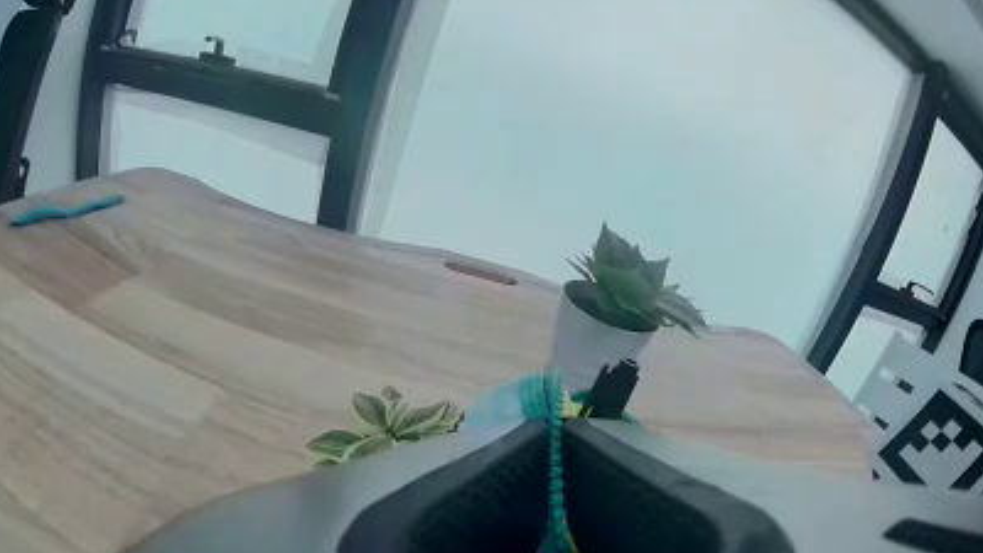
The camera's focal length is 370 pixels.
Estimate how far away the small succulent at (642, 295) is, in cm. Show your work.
Actual span ≈ 13.8 cm
Opposite edges: (581, 261), (701, 328)
Span in pixels = √((701 − 581)² + (328 − 261)²) = 137 px
Distance = focal length × actual span / span in pixels = 370 × 13.8 / 137 = 37.3 cm
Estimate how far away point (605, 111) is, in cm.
90.5
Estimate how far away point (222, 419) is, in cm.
20.0
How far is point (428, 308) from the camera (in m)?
0.44
